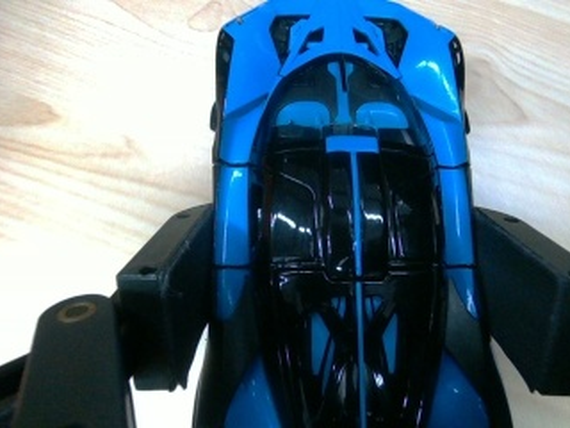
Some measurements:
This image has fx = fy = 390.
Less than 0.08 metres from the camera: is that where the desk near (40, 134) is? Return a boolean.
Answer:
false
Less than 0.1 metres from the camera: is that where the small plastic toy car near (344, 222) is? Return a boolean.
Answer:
true
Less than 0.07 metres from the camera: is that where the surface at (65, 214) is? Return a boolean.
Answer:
false
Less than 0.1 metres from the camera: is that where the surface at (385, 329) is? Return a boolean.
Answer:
true
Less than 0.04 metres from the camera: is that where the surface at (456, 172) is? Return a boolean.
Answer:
false
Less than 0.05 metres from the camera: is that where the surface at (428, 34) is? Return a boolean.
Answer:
false
